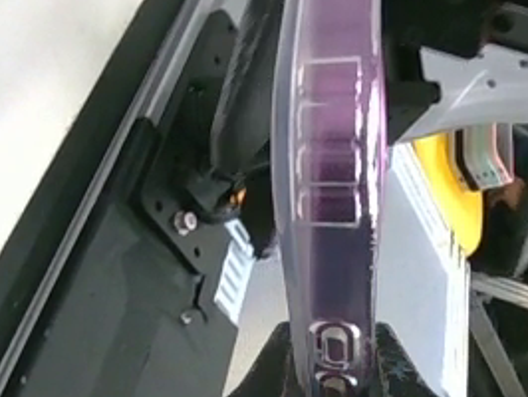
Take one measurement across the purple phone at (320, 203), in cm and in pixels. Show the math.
Real span ≈ 1.2 cm
Opposite edges: (274, 203), (380, 203)
Span in the image = 380 − 274 = 106 px
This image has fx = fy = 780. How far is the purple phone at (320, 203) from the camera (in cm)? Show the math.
Depth = focal length × real span / span in the image = 780 × 1.2 / 106 = 8.8 cm
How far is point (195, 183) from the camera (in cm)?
46.7
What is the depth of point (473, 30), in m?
0.210
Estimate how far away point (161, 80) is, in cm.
47.3
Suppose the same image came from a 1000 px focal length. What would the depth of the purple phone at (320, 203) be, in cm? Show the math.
Depth = focal length × real span / span in the image = 1000 × 1.2 / 106 = 11.3 cm
